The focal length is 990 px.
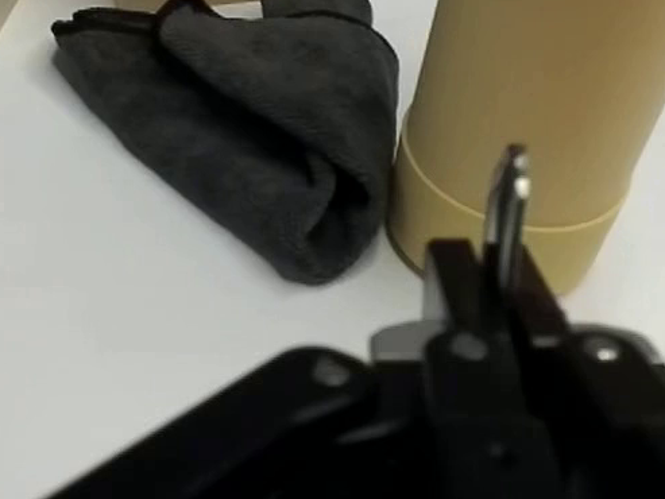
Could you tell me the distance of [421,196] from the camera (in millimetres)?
389

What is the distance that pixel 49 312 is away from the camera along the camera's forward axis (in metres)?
0.373

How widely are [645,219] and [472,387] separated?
36.5 cm

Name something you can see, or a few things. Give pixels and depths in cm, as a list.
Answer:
- silver spatula (507, 193): 15.8 cm

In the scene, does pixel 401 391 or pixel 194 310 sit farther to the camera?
pixel 194 310

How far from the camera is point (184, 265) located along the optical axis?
39.9 centimetres

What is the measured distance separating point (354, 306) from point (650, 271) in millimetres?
137

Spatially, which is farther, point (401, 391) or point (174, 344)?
point (174, 344)

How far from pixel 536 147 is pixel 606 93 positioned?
3.1 cm

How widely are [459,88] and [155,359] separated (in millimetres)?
148

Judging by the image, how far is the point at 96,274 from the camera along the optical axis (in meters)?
0.388

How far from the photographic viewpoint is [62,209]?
16.11 inches

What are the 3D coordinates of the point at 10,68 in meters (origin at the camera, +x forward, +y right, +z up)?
(0.467, -0.155, 0.087)

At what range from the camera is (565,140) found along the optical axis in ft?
1.137

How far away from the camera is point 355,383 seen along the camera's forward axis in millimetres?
120

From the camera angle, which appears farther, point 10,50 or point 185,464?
point 10,50

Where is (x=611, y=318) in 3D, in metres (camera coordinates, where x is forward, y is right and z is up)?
(0.415, 0.115, -0.028)

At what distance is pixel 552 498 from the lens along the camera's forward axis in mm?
94
